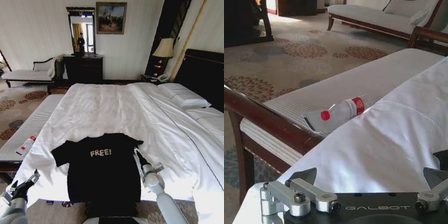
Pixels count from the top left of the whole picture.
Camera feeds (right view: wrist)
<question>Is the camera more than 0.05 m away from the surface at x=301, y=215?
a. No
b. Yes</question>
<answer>b</answer>
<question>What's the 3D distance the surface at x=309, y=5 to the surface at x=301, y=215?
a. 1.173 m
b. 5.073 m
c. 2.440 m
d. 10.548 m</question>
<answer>b</answer>
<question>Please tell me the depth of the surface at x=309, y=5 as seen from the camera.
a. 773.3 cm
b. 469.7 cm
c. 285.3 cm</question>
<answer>b</answer>
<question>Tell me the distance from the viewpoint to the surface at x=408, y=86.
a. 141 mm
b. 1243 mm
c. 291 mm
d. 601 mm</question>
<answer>d</answer>
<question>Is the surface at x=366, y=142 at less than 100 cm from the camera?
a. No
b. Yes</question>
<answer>b</answer>
